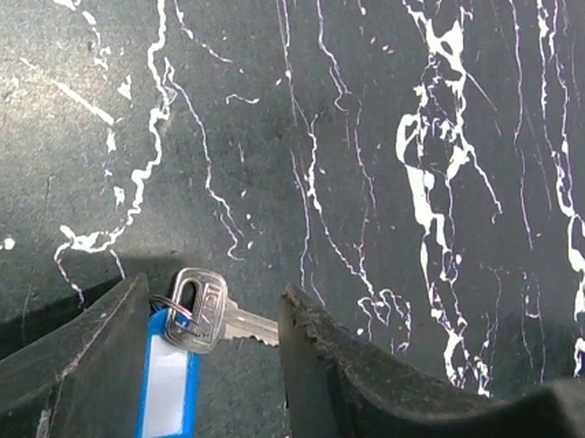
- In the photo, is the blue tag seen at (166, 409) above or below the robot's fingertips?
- below
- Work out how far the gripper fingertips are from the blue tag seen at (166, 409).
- 3.5 centimeters
